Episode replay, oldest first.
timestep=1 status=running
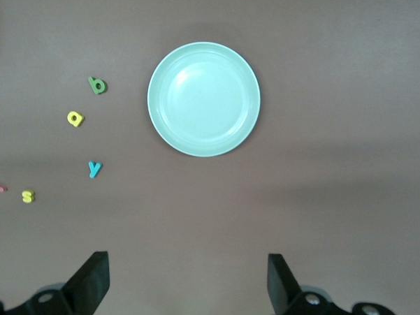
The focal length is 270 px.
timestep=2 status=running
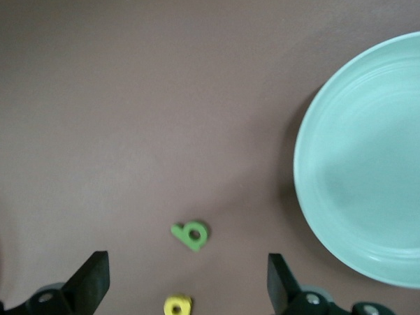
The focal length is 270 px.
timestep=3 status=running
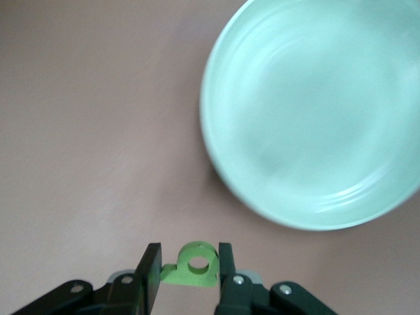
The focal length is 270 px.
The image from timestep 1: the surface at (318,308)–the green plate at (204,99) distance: 43.1 cm
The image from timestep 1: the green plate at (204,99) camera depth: 49.4 cm
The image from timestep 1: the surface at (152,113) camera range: 48.6 cm
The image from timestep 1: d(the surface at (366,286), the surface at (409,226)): 15.7 cm
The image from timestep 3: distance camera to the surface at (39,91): 21.9 cm
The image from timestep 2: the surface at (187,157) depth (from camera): 25.1 cm
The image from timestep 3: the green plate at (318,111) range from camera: 22.6 cm
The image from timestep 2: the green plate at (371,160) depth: 22.8 cm
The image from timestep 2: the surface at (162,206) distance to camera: 25.7 cm
